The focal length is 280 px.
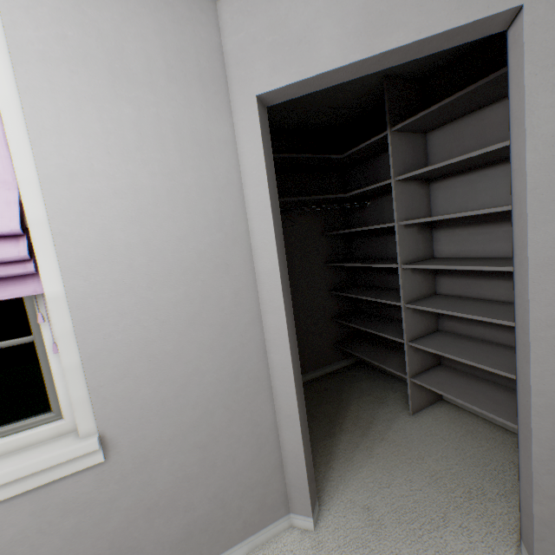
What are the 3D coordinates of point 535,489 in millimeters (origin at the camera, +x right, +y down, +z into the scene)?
(982, 807, 1057)

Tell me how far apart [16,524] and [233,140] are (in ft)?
5.45

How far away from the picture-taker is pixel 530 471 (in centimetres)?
106

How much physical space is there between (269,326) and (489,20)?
1359mm

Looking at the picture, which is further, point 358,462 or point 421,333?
point 421,333

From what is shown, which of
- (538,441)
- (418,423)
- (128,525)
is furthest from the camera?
(418,423)

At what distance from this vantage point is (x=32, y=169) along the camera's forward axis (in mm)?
937

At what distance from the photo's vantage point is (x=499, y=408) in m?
1.69

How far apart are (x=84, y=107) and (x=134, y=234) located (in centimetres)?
47

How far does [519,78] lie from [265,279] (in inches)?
44.7

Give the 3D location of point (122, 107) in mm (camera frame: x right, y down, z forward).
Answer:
(-579, -637, 1038)

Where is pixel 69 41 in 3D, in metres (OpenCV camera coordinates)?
(-0.72, -0.82, 0.96)

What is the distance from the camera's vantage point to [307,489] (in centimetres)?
140

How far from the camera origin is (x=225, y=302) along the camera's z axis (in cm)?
125

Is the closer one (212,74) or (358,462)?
(212,74)

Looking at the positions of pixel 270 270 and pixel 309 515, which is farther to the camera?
pixel 309 515

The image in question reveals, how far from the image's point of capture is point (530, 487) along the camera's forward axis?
108 cm

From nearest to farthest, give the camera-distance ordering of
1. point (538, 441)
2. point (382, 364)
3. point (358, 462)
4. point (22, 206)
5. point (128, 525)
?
point (22, 206) → point (538, 441) → point (128, 525) → point (358, 462) → point (382, 364)

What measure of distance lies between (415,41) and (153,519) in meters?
2.10

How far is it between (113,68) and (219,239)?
723mm

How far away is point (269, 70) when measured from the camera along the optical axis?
1.13 meters

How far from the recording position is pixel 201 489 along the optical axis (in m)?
1.25

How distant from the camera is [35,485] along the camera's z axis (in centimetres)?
98
